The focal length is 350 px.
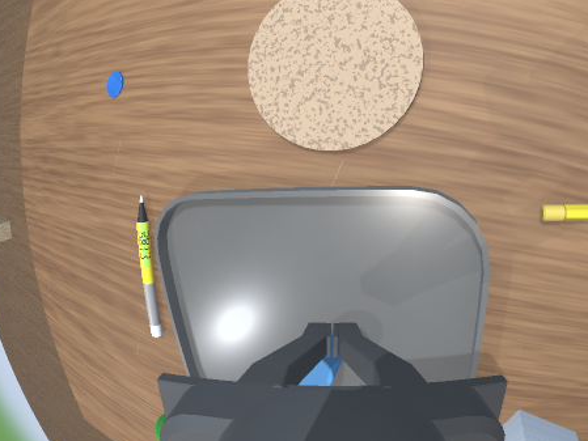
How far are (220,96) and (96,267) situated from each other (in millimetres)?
204

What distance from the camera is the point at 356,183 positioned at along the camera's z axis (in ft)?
0.573

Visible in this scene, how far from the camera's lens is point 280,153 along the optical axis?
0.615 ft

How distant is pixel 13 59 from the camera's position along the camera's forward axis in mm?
1748

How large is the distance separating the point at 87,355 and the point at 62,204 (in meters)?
0.184

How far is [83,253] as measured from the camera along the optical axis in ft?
0.954

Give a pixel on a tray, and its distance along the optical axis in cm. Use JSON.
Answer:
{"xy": [324, 274], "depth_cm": 19.1}

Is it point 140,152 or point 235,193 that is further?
point 140,152

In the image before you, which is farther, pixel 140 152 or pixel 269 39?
pixel 140 152

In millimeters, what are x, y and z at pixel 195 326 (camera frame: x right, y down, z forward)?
(-74, 78, 243)

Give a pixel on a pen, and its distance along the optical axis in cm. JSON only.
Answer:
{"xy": [148, 270], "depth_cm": 24.3}

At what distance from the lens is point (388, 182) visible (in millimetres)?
168

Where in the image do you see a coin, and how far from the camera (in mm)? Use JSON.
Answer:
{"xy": [114, 84], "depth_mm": 226}

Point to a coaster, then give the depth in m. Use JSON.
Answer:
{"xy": [335, 64], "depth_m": 0.160}

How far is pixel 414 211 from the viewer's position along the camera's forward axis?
0.535ft

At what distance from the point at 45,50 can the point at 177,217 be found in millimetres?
253

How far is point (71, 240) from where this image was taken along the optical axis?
0.970 feet

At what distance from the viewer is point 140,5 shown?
20.5 cm

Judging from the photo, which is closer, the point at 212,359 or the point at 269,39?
the point at 269,39

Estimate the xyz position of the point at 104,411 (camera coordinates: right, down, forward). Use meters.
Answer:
(-0.270, 0.255, 0.378)

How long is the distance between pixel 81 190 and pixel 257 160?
0.609 feet
